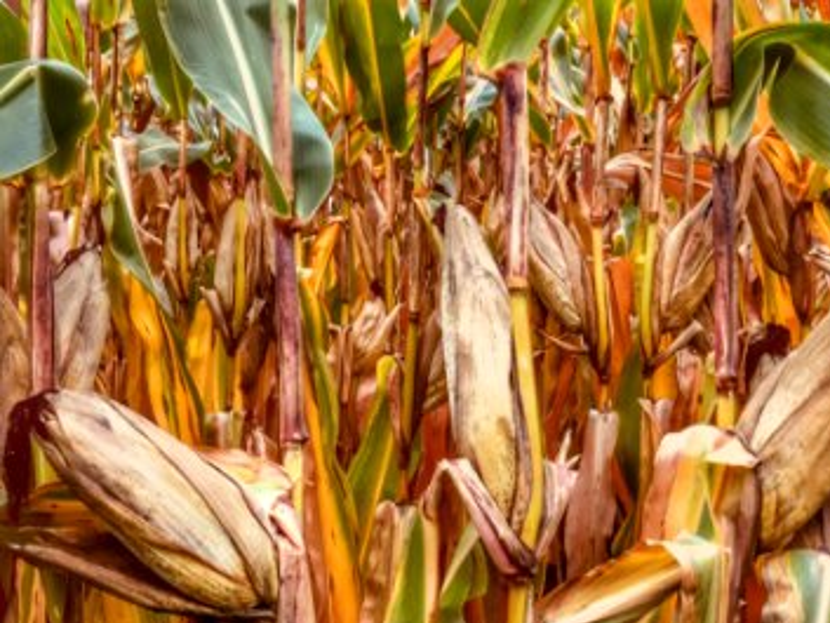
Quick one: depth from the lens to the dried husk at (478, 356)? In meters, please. It's about 1.29 m away.
